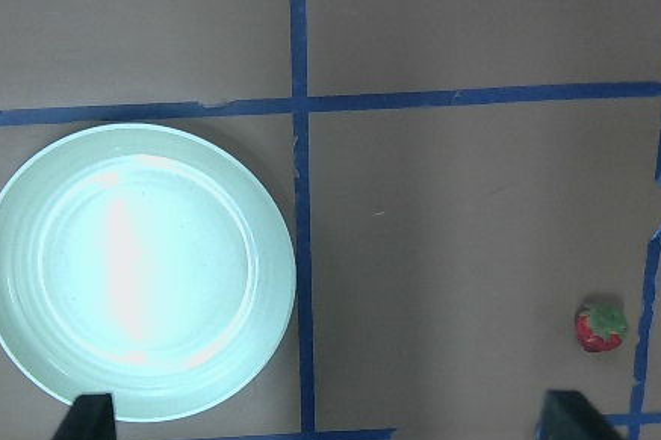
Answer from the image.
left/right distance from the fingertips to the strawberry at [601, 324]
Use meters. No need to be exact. 0.20 meters to the right.
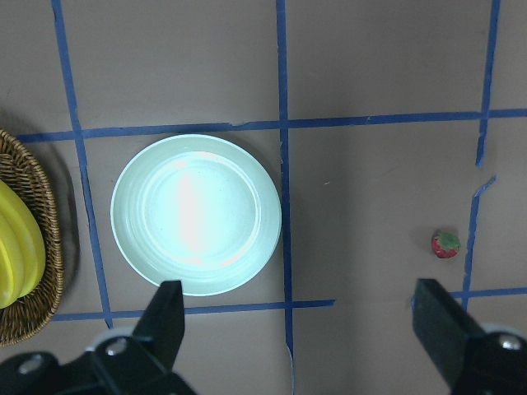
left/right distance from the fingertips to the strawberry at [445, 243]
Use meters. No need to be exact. 0.20 meters to the right.
